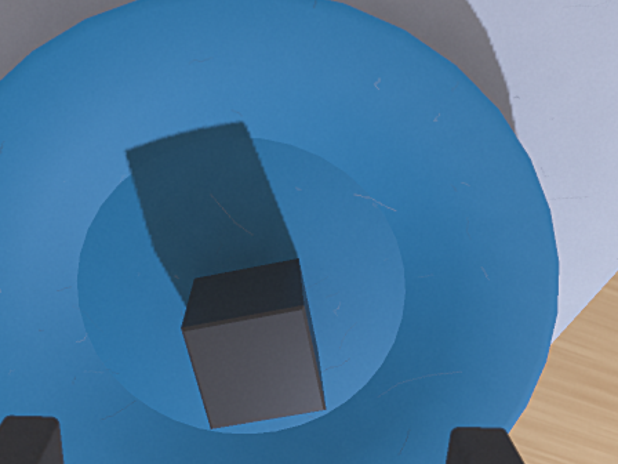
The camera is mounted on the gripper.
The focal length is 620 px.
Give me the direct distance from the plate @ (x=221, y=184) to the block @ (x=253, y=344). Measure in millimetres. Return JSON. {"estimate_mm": 49}
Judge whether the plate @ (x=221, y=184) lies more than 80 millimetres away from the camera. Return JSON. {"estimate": true}
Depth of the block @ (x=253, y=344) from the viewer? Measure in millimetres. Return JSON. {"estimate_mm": 163}
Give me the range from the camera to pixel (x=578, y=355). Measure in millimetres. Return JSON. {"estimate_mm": 215}
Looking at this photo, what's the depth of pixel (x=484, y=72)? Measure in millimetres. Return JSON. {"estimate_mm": 179}
